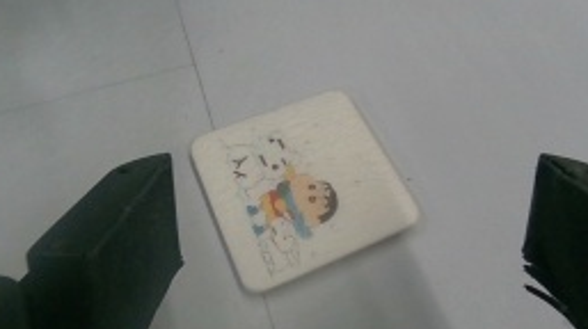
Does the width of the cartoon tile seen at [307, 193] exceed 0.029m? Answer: Yep.
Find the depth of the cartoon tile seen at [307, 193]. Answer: 0.154m.
